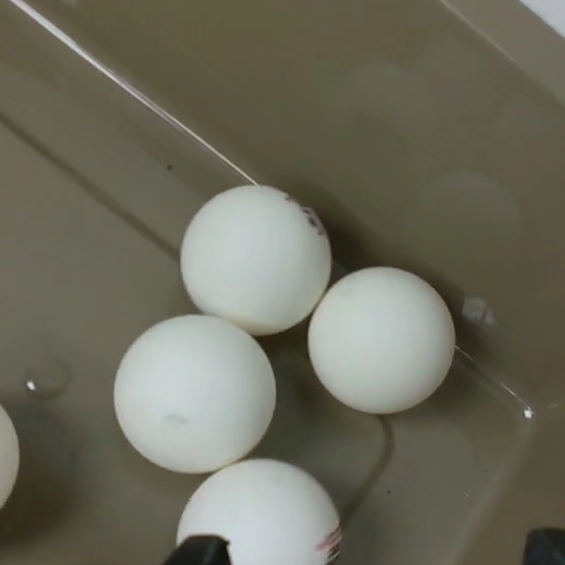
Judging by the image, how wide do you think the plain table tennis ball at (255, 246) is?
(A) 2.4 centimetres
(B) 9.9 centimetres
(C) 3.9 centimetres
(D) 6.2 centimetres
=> (C)
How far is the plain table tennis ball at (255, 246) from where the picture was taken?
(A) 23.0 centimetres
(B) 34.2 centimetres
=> (A)
